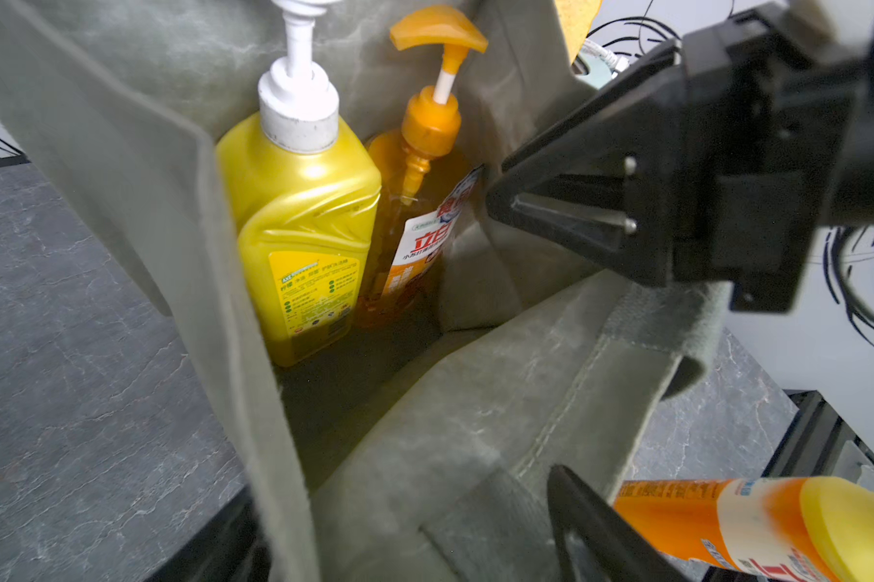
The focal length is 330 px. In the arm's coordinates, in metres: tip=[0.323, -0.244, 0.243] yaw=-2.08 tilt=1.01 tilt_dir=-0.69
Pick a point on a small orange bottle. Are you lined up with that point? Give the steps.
Small orange bottle: at (797, 530)
Going straight down, the gripper lands at: (340, 486)
Gap right in the picture ≈ 0.242 m
Gap up in the picture ≈ -0.023 m
Picture right, in the arm's axes = (cos(yaw), sin(yaw)) = (cos(-2.08), sin(-2.08)) = (-0.487, -0.873)
Picture up, in the arm's axes = (-sin(yaw), cos(yaw)) = (0.873, -0.487)
Move = gap right · picture right + gap up · picture up = 0.242 · (-0.487, -0.873) + (-0.023) · (0.873, -0.487) = (-0.138, -0.200) m
Target = tip + move = (0.323, -0.244) + (-0.138, -0.200) = (0.185, -0.444) m
Length of the move = √((-0.138)² + (-0.200)²) = 0.243 m
Lined up (within 0.02 m)? 0.243 ≥ 0.02, so no
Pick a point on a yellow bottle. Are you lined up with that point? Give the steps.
Yellow bottle: at (300, 175)
Going straight down, the gripper lands at: (340, 486)
Gap right in the picture ≈ -0.051 m
Gap up in the picture ≈ 0.118 m
Picture right, in the arm's axes = (cos(yaw), sin(yaw)) = (cos(-2.08), sin(-2.08)) = (-0.487, -0.873)
Picture up, in the arm's axes = (-sin(yaw), cos(yaw)) = (0.873, -0.487)
Move = gap right · picture right + gap up · picture up = -0.051 · (-0.487, -0.873) + 0.118 · (0.873, -0.487) = (0.128, -0.013) m
Target = tip + move = (0.323, -0.244) + (0.128, -0.013) = (0.451, -0.257) m
Length of the move = √(0.128² + (-0.013)²) = 0.129 m
Lined up (within 0.02 m)? 0.129 ≥ 0.02, so no
